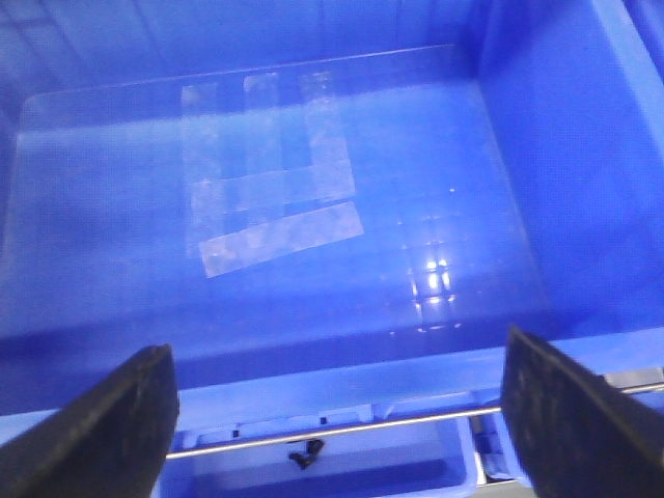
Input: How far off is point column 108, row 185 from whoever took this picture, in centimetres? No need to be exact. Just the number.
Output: 39
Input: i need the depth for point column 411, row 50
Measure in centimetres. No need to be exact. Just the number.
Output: 44
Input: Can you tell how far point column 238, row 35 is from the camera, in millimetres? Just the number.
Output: 405
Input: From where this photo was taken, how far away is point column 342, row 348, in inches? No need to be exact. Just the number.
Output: 13
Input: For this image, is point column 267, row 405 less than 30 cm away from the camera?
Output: Yes.
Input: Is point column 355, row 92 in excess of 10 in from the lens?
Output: Yes.
